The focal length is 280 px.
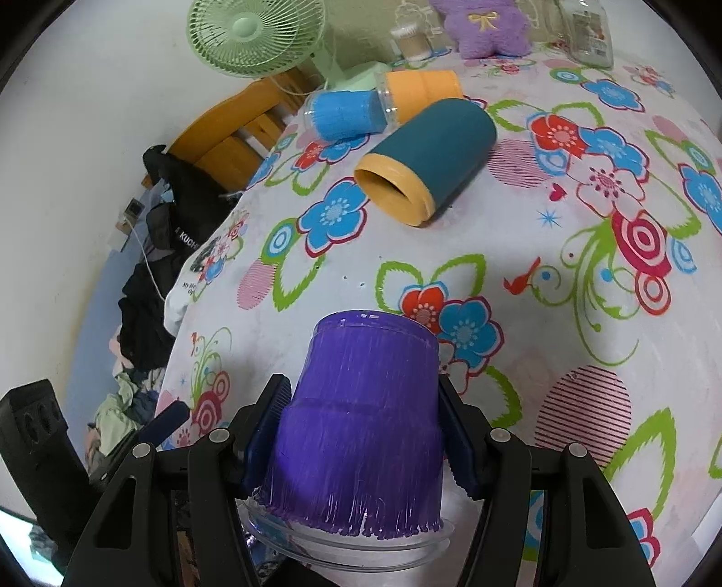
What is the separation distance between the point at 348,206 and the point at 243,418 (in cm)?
21.3

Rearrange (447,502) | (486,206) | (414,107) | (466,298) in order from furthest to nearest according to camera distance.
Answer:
(414,107)
(486,206)
(466,298)
(447,502)

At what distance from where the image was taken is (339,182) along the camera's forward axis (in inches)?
10.98

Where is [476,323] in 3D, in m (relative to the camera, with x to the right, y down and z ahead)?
(0.066, 0.016, 0.150)

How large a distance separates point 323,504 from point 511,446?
5.5cm

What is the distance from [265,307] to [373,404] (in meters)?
0.194

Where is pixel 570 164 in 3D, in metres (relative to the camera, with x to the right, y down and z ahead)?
(0.164, -0.104, 0.157)

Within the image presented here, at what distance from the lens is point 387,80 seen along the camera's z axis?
0.692 ft

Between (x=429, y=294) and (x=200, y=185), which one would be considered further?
(x=200, y=185)

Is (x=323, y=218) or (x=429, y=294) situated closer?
(x=429, y=294)

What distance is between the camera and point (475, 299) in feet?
0.513

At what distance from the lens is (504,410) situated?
121mm

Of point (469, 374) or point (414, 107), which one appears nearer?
point (469, 374)

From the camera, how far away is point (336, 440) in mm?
69

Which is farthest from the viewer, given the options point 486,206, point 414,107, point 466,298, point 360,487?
point 414,107

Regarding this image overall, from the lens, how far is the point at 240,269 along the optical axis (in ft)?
0.981

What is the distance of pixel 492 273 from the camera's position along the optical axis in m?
0.158

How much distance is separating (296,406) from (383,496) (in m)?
0.039

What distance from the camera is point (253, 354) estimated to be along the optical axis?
0.747ft

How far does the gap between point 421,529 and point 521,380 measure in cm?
9.5

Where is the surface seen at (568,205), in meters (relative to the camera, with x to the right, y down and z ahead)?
(0.143, -0.063, 0.147)

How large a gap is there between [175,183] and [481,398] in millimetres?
965

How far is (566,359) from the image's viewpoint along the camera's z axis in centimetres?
11.5
